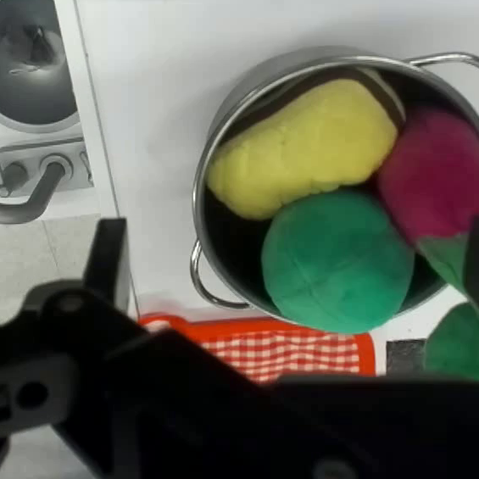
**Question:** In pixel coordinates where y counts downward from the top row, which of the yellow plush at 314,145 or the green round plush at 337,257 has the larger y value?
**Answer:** the green round plush

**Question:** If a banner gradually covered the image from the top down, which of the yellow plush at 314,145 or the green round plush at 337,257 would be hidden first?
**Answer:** the yellow plush

